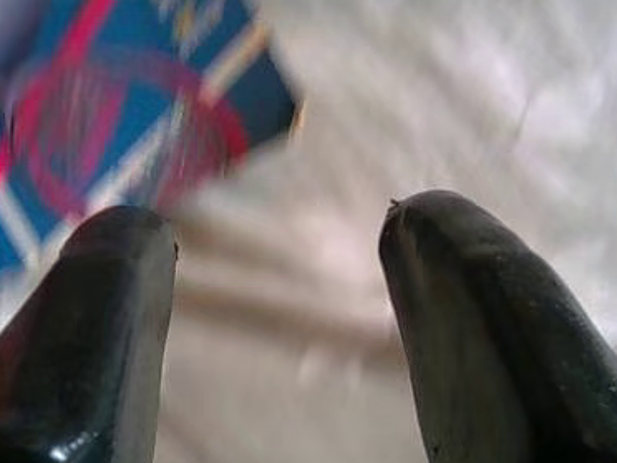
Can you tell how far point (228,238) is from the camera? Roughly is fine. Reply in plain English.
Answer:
As far as I can tell, point (228,238) is 6 inches from the camera.
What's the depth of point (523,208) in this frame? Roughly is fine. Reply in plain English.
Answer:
In camera coordinates, point (523,208) has a depth of 8 inches.
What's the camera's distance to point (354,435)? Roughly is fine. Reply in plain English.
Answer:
Along the camera's viewing axis, point (354,435) is 7 inches out.
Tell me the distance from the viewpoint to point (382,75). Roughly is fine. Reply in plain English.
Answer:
The z-distance from the camera to point (382,75) is 7 inches.
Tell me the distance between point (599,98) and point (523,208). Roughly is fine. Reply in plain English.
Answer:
A straight line from point (599,98) to point (523,208) would be 2 inches long.
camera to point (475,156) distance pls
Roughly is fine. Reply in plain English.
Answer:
Point (475,156) has a depth from the camera of 8 inches.
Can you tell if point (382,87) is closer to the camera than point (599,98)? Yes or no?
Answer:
yes
